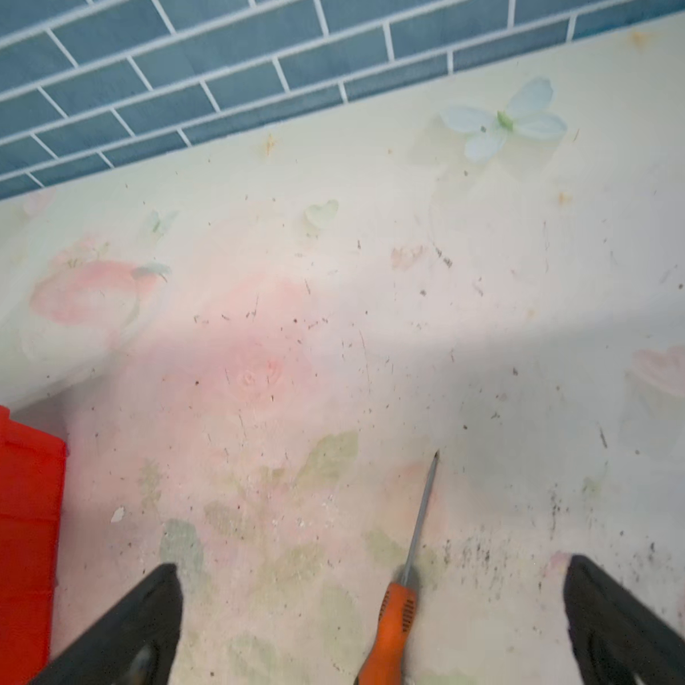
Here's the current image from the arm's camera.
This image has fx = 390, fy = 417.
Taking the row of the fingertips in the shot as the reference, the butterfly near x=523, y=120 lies above it.
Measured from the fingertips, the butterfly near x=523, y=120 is 39.8 centimetres away.
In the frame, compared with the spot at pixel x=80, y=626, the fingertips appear higher.
